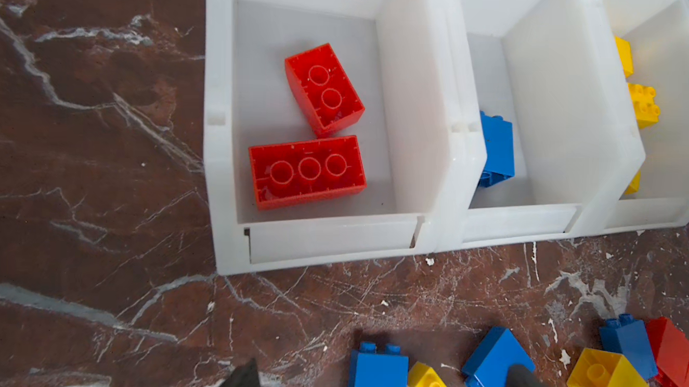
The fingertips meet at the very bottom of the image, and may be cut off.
1. Fingertips to the blue lego at (377,376): how far, in inches?
4.5 in
2. Is the red lego at (322,88) left or right of the gripper, and by how much, in inches?
Left by 1.4 in
3. Looking down the gripper's axis, how far ahead of the tips is the blue brick at (623,333), in inches?
5.0 in
4. How deep is the red lego at (322,88) relative to the fingertips, in the gripper's pointing direction, in inches?
6.3 in
5. What up/down adjustment of the end effector, in its own frame, centers it on the red lego at (322,88), in inches?
Up by 1.6 in
6. On which side, left or right, of the fingers is the blue brick at (623,333)?
Right
